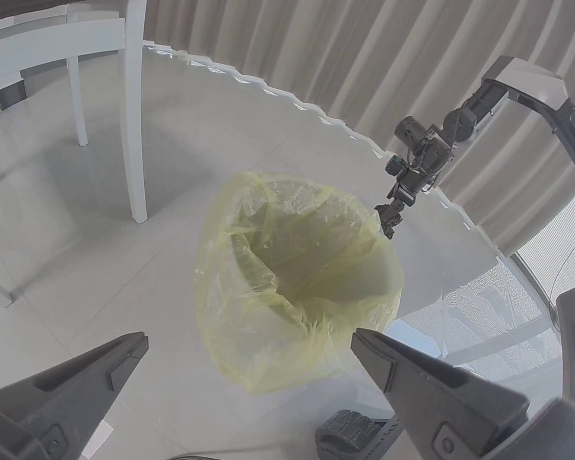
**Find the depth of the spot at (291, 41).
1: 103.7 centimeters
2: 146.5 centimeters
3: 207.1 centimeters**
1

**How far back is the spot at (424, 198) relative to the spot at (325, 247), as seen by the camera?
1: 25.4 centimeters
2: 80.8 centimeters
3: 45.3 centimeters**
2

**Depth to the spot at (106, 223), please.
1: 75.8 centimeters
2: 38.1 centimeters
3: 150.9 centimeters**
2

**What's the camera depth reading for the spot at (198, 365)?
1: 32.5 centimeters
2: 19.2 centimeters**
1

